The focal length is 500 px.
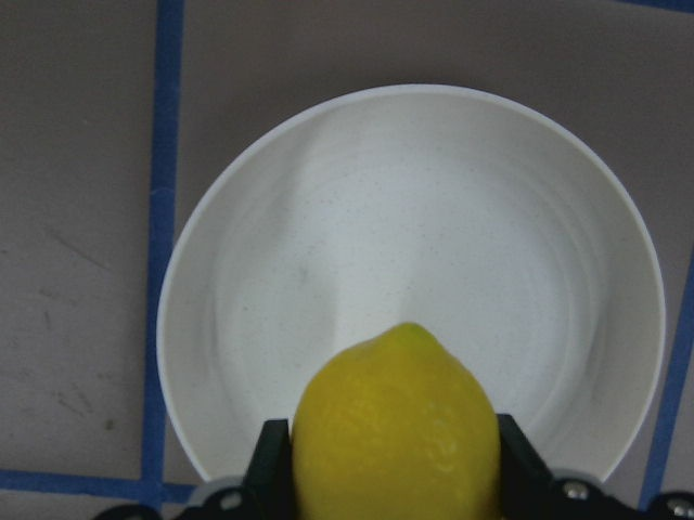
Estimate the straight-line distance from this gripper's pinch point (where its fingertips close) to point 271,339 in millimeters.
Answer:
73

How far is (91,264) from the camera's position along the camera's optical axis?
20.9 centimetres

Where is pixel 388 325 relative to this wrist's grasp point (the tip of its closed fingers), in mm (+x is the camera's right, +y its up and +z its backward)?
(5, 30, -56)

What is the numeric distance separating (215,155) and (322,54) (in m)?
0.058

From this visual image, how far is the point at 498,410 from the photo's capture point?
0.742 feet

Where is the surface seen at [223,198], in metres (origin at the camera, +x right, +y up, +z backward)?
(-0.045, 0.022, -0.183)

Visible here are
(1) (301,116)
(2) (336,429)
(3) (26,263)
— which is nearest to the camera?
(2) (336,429)

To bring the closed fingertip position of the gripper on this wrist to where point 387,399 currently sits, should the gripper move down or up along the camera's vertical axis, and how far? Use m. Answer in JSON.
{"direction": "up", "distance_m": 0.020}

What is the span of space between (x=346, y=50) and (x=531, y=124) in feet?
0.252

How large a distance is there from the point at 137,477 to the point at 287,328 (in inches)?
3.90

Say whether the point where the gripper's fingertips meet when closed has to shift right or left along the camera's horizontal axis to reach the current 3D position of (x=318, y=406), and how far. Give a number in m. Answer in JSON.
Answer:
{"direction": "left", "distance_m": 0.020}

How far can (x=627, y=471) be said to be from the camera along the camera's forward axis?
0.787ft

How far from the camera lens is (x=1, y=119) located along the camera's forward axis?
0.197 metres

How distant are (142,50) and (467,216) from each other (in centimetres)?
14.4

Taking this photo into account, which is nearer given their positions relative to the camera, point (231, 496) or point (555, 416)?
point (231, 496)

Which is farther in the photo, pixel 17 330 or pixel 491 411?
pixel 17 330

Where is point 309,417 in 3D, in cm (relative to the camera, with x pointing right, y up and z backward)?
(-1.1, -4.3, -13.9)

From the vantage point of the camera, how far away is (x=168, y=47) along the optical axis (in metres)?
0.195

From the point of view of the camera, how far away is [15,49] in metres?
0.192

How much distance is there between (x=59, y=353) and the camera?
0.705ft

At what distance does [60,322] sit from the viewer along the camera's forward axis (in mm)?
212

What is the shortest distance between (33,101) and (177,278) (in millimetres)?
92

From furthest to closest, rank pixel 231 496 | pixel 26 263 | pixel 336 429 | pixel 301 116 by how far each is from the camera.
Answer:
pixel 26 263 → pixel 301 116 → pixel 336 429 → pixel 231 496

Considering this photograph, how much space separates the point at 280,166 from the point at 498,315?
0.366 ft

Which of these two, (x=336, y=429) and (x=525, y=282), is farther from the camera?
(x=525, y=282)

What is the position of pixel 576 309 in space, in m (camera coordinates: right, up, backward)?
(0.097, -0.021, -0.216)

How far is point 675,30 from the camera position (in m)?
0.204
